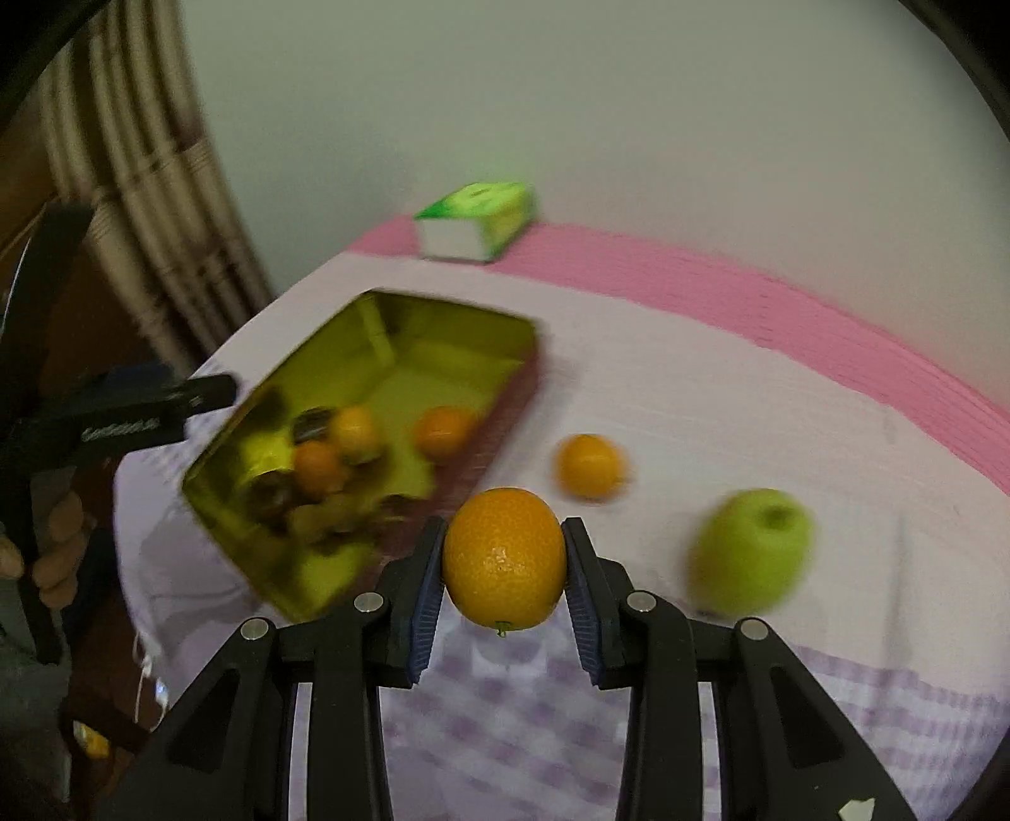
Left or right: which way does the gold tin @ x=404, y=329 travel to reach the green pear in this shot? right
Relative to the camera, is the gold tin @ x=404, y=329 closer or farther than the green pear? farther
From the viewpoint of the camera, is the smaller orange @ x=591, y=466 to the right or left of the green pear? left
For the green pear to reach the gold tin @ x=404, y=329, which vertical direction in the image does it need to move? up
